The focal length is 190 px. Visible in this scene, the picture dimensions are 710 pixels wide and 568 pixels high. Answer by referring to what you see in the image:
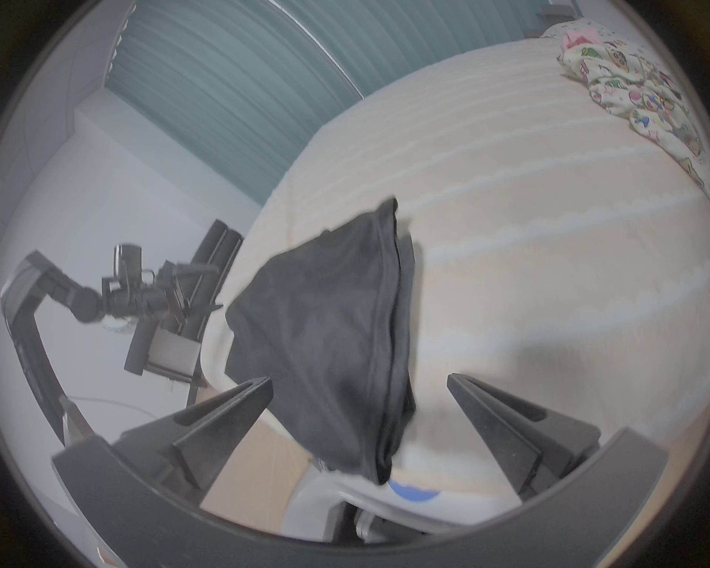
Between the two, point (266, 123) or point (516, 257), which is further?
point (266, 123)

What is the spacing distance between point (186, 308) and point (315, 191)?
1.181 feet

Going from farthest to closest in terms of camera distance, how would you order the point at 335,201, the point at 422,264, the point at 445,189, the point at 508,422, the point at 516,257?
1. the point at 335,201
2. the point at 445,189
3. the point at 422,264
4. the point at 516,257
5. the point at 508,422

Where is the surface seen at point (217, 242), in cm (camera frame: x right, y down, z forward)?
(-140.5, -43.5, 168.6)

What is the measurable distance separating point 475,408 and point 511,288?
0.280 ft

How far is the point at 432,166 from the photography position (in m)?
0.212

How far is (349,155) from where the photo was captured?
15.77 inches

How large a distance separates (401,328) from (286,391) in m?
0.136

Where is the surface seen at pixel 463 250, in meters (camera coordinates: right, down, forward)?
(0.088, -0.028, 0.141)

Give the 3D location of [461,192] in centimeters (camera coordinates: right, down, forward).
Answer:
(10.8, -9.3, 16.7)

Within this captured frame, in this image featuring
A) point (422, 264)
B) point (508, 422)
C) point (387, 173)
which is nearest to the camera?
point (508, 422)

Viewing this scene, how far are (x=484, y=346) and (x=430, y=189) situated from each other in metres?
0.171

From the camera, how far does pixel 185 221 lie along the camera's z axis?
150.6cm

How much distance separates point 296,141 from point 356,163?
158.2 centimetres

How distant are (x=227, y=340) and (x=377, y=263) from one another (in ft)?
1.163

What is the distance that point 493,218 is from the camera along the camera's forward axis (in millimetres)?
135

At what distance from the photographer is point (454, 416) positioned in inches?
3.72

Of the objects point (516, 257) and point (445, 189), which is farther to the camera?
point (445, 189)

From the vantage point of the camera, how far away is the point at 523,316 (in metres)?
0.095

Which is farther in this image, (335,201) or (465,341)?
(335,201)

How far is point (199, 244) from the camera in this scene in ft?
5.442

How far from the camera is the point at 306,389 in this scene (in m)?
0.163

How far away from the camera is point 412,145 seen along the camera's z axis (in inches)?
10.38
